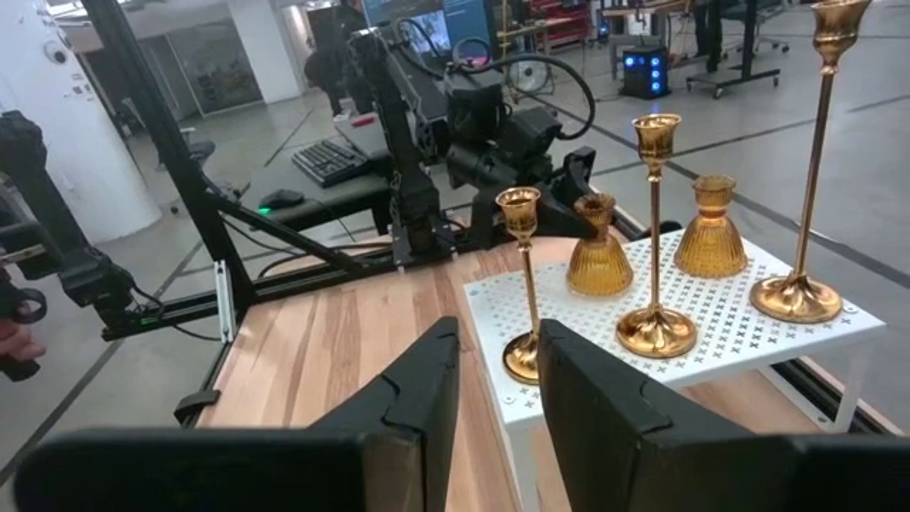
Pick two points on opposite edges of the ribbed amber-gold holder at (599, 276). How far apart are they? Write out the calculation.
Actual size ≈ 10.3 cm
Opposite edges: (600, 194), (600, 295)
Apparent size = 295 − 194 = 101 px
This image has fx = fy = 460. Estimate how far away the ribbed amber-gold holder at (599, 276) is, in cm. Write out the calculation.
Depth = focal length × actual size ÷ apparent size = 460 × 10.3 ÷ 101 = 46.9 cm
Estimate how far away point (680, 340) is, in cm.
39.5
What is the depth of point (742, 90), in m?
4.400
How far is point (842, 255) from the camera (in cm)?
207.5
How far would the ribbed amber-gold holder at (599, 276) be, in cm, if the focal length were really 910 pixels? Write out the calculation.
Depth = focal length × actual size ÷ apparent size = 910 × 10.3 ÷ 101 = 92.8 cm
